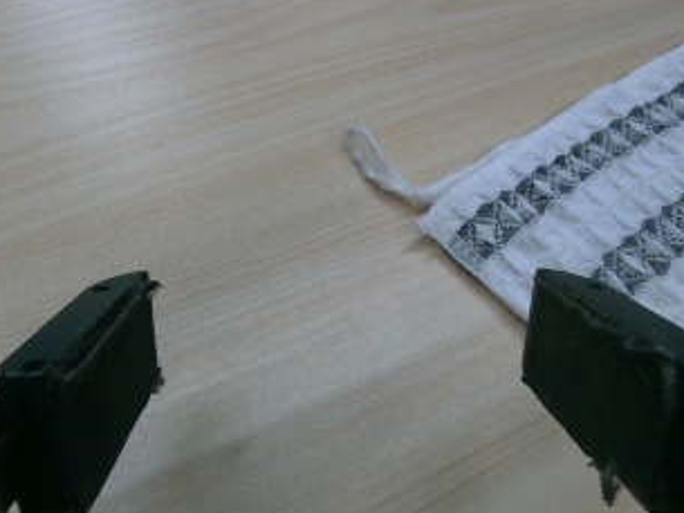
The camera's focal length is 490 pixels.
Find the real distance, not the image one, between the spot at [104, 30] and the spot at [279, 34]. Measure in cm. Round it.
around 7 cm
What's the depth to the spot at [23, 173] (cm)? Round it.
around 15 cm
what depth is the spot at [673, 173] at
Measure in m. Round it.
around 0.18 m
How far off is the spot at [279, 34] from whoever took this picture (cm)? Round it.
around 20 cm
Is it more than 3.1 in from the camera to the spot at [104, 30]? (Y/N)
Y
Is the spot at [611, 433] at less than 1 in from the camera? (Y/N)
N
